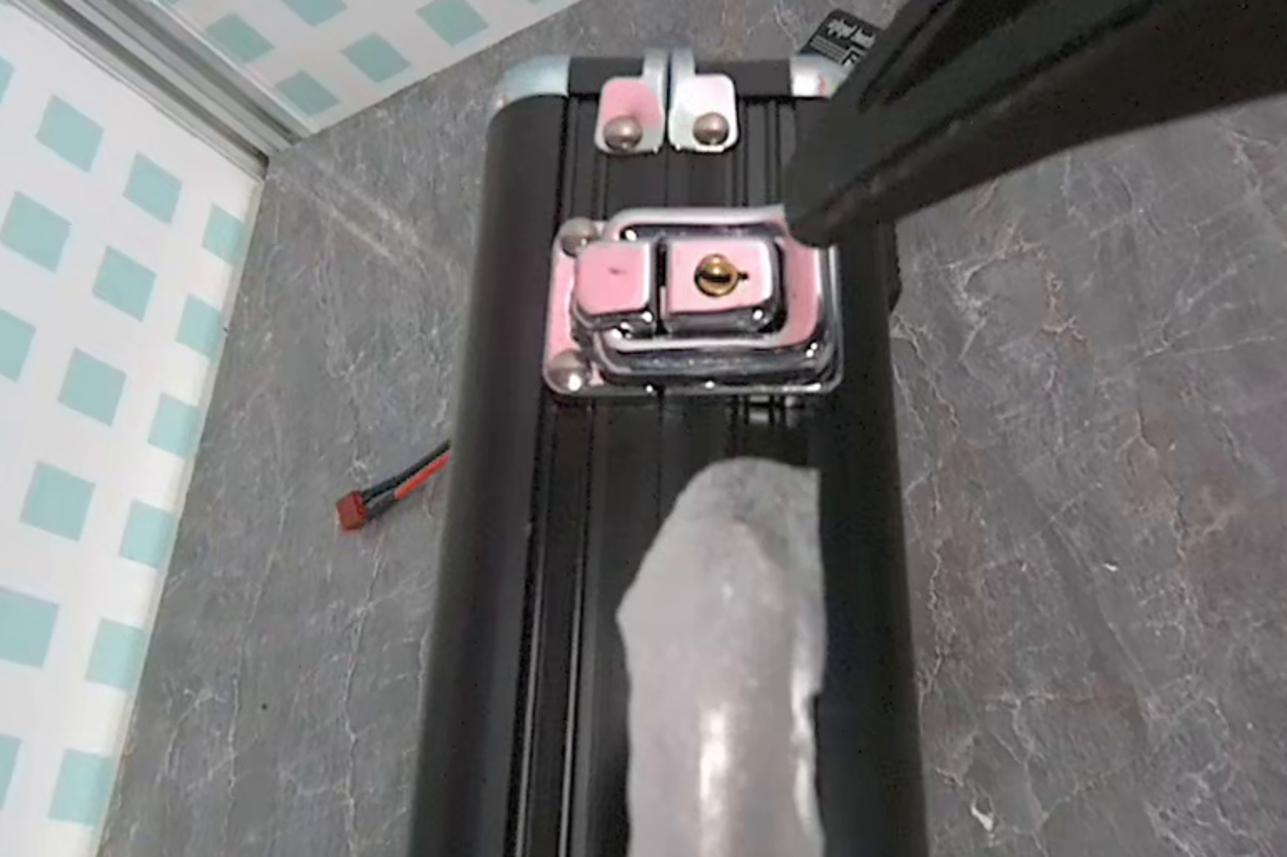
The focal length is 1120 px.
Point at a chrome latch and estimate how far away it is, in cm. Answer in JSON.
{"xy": [687, 301], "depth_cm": 14.4}
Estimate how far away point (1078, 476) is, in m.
0.329
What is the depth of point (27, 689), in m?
0.521
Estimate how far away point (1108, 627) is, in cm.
30.7
